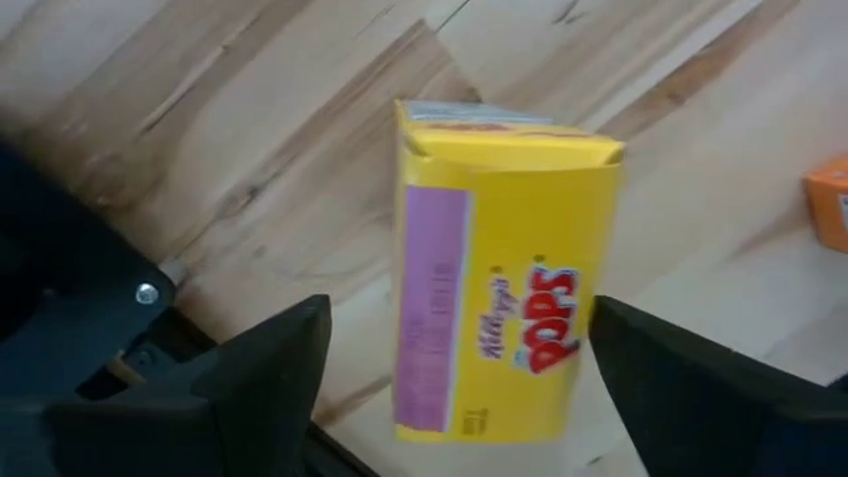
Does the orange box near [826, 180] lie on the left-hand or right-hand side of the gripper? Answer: right
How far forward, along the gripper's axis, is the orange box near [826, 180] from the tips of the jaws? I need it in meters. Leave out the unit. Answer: 0.115
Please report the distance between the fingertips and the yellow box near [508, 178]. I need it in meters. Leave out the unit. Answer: 0.042
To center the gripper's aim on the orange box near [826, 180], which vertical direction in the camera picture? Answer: up
